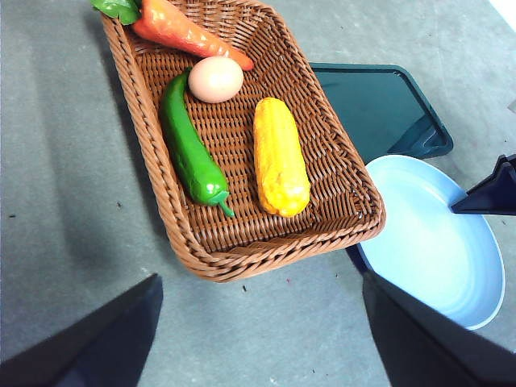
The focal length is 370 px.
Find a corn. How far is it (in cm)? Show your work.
Pixel: (280, 156)
Endpoints: (254, 161), (302, 154)
Apparent size = sqrt((302 - 254)**2 + (161 - 154)**2) = 49 px
True size ~ 4.4 cm
Distance from the camera = focal length * true size / apparent size = 370 * 4.4 / 49 = 33.2 cm
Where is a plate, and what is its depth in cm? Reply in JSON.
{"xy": [428, 241], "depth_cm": 42.7}
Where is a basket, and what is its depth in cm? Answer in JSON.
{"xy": [201, 250], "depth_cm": 24.4}
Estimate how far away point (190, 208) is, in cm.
31.9
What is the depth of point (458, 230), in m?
0.456
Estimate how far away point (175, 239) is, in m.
0.246
